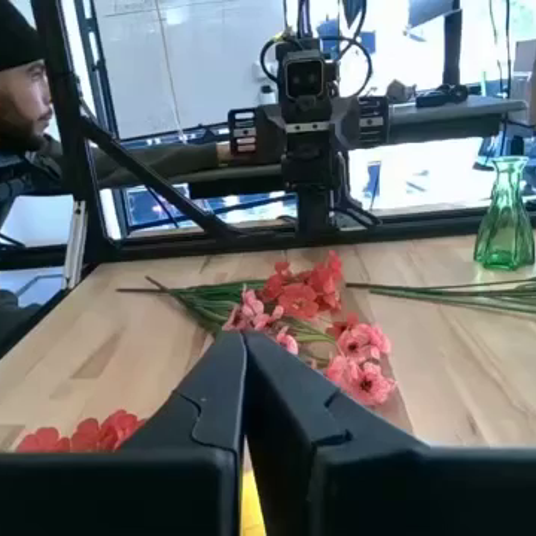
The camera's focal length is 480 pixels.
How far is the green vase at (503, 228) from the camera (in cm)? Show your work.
True span ≈ 13.1 cm
Edge pixels: (503, 157), (503, 268)
Span in pixels = 268 - 157 = 111 px
Distance = focal length · true span / span in pixels = 480 · 13.1 / 111 = 56.6 cm
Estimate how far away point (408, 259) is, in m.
0.639
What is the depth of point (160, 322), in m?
0.564
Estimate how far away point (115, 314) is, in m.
0.600
